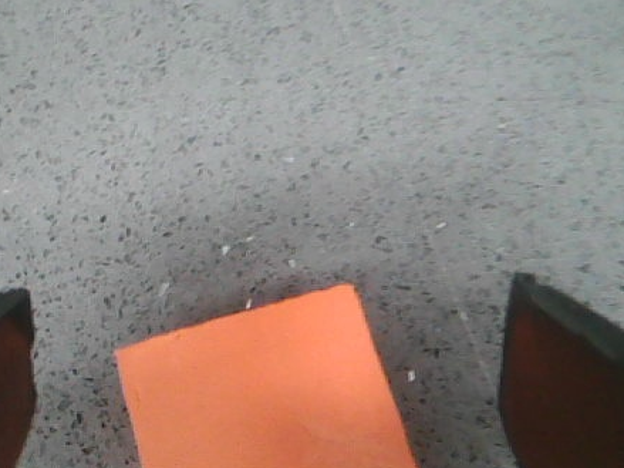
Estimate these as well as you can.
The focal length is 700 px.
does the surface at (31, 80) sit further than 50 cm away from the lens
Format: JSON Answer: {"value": false}
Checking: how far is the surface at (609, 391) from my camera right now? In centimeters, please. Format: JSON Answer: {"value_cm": 8.7}
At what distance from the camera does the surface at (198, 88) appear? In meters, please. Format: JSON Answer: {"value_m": 0.257}
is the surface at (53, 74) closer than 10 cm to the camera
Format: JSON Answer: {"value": false}
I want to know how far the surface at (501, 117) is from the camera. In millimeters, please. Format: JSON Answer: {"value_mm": 272}
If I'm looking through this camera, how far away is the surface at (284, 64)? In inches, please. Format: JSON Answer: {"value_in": 10.5}
